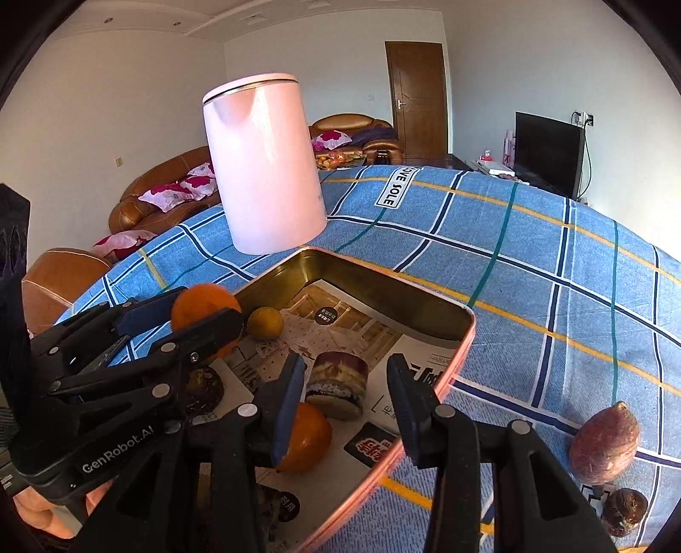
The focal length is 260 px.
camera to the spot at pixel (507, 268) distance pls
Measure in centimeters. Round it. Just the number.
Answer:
23
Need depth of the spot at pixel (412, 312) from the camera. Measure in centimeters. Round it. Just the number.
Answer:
18
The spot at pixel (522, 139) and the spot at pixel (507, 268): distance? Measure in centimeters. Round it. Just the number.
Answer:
186
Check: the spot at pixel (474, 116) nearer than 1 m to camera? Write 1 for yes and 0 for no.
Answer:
0
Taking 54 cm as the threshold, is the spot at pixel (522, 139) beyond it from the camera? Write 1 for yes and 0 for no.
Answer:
1
